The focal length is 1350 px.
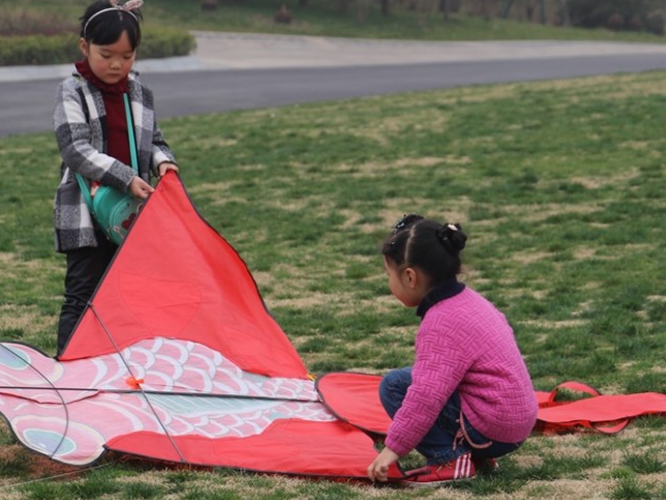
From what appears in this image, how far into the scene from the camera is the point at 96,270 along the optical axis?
6.46 m

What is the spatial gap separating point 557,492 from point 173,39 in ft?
94.2

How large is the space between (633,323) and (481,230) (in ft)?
12.3

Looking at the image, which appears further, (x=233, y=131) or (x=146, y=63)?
(x=146, y=63)

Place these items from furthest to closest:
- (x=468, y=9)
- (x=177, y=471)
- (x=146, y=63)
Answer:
(x=468, y=9) > (x=146, y=63) > (x=177, y=471)

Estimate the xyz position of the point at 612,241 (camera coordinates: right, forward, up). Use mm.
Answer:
(2320, 11248, 69)

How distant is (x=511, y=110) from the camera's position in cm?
1952

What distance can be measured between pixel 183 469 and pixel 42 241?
21.0ft

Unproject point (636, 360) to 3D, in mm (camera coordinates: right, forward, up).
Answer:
(1688, 7554, -615)

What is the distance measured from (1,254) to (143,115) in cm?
508

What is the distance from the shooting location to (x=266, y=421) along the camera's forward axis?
5.97 metres

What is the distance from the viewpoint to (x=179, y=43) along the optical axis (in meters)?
33.3

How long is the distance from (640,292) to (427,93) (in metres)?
13.9

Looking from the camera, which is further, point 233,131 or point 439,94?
point 439,94

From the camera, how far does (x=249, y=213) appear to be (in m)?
12.9

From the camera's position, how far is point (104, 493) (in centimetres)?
519

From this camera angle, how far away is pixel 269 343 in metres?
6.59

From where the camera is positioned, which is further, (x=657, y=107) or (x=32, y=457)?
(x=657, y=107)

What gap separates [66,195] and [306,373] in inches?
57.3

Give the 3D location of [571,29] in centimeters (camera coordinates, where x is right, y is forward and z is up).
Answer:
(1023, 5803, 945)

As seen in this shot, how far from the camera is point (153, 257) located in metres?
6.36

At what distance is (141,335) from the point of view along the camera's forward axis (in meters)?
6.18

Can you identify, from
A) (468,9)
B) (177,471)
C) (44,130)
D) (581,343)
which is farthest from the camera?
(468,9)
